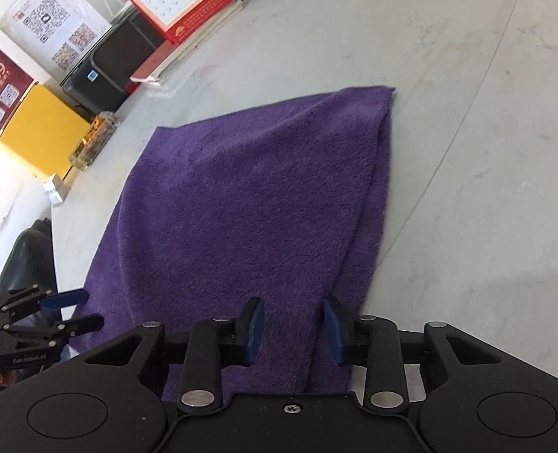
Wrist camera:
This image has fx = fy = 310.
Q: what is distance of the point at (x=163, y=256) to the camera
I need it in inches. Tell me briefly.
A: From the lens, the point at (x=163, y=256) is about 10.4 in away.
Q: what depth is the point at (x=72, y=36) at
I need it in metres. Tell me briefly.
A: The distance between the lens and the point at (x=72, y=36) is 0.601 m.
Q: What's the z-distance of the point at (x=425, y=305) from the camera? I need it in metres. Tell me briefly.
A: The point at (x=425, y=305) lies at roughly 0.142 m from the camera.
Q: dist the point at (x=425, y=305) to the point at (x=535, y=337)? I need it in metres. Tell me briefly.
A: Measured point to point, the point at (x=425, y=305) and the point at (x=535, y=337) are 0.060 m apart.
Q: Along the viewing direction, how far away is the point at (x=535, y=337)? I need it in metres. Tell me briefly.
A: The camera is separated from the point at (x=535, y=337) by 0.103 m.
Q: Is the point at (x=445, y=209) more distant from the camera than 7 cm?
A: Yep.
